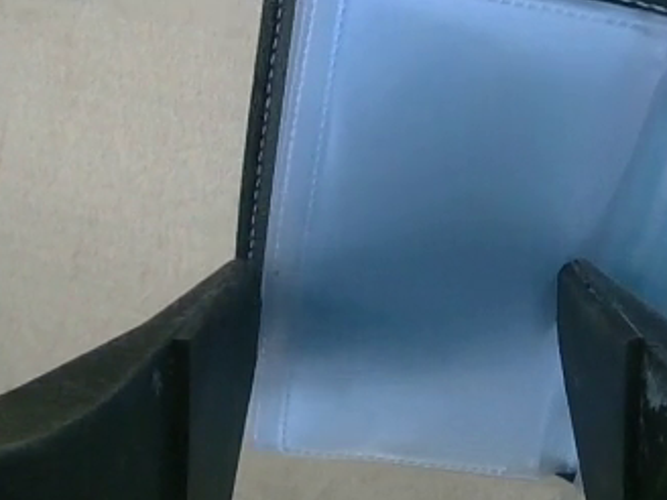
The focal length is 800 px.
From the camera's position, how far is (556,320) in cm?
15.3

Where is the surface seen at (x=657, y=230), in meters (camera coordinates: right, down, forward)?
(0.058, -0.003, 0.138)

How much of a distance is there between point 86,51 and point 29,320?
0.081m

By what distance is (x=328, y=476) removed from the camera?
0.205 meters

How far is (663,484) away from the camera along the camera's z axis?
0.284 ft

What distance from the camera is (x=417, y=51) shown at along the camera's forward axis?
0.460 ft

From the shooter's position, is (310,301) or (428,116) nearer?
(428,116)

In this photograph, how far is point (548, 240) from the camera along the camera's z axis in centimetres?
14.6

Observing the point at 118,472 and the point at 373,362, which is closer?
the point at 118,472

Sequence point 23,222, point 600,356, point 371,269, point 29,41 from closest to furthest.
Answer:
point 600,356 < point 371,269 < point 29,41 < point 23,222

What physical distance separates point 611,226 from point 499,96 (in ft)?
0.103

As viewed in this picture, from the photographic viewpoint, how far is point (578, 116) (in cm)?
13.4

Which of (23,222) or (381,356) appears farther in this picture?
(23,222)

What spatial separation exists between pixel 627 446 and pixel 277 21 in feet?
0.328

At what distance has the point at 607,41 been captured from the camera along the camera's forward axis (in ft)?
0.423

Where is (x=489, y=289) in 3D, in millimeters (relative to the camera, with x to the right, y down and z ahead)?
(30, 8, 154)

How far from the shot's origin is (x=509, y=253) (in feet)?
0.489

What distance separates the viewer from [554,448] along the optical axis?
17.0 cm

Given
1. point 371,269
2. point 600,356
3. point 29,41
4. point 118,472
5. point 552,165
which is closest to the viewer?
point 118,472

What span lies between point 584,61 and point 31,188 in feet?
0.446

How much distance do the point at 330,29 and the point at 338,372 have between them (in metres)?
0.073

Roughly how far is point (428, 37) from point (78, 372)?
0.081 meters

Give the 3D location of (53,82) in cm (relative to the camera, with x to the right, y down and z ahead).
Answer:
(-6.3, -3.8, 18.4)
